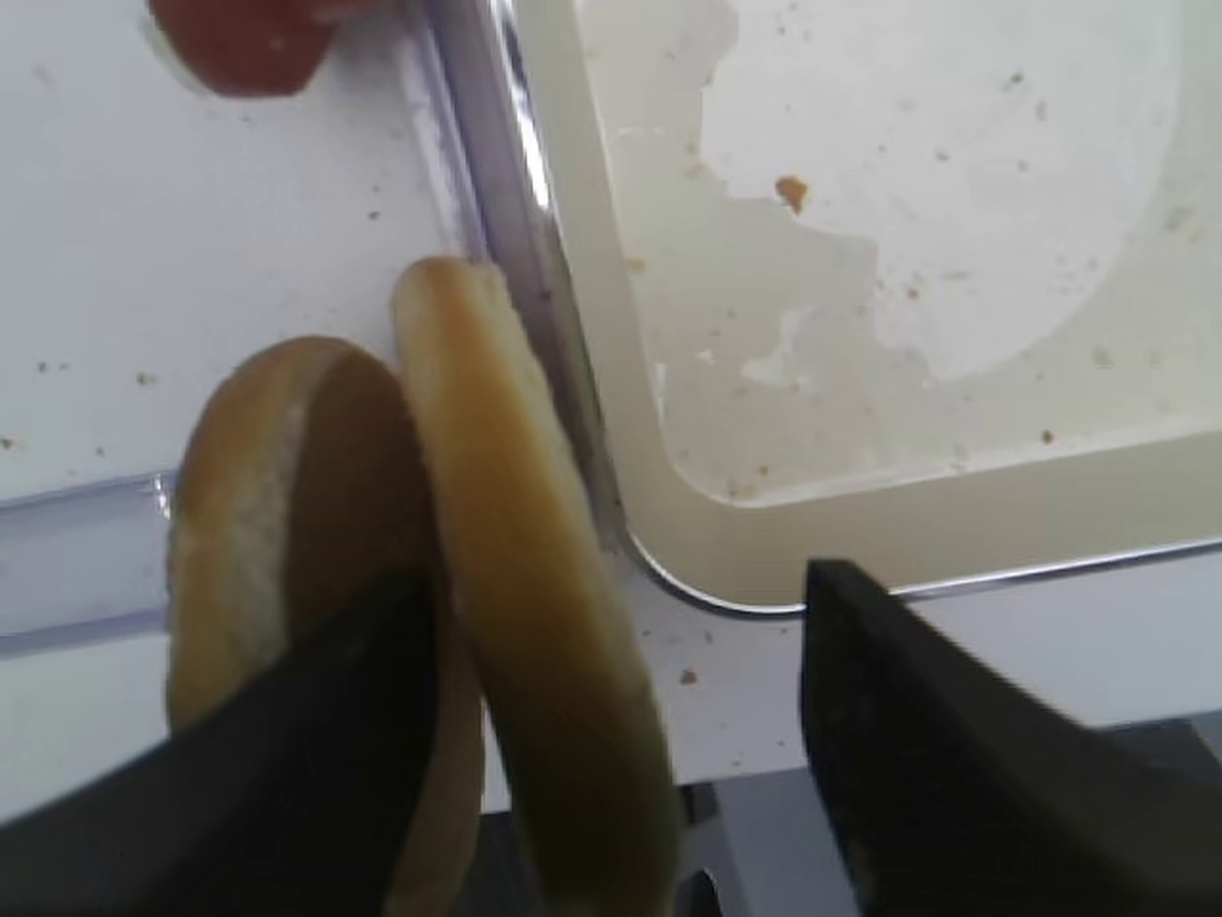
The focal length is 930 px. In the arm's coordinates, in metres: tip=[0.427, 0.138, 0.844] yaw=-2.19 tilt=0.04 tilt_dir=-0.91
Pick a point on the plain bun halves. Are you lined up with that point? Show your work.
Plain bun halves: pixel (518, 595)
Going straight down, the gripper lands at: (620, 630)
Error right in the image ≈ -0.011 m
Error up in the image ≈ 0.019 m
Image right, in the arm's axes = (cos(yaw), sin(yaw)) = (cos(-2.19), sin(-2.19)) = (-0.580, -0.814)
Image up, in the arm's axes = (-sin(yaw), cos(yaw)) = (0.814, -0.580)
Move = error right × image right + error up × image up = -0.011 × (-0.580, -0.814) + 0.019 × (0.814, -0.580) = (0.022, -0.002) m
Goal = tip + move = (0.427, 0.138) + (0.022, -0.002) = (0.449, 0.136) m
Length of the move = √(0.022² + (-0.002)²) = 0.022 m
Lined up (within 0.02 m)? 0.022 ≥ 0.02, so no
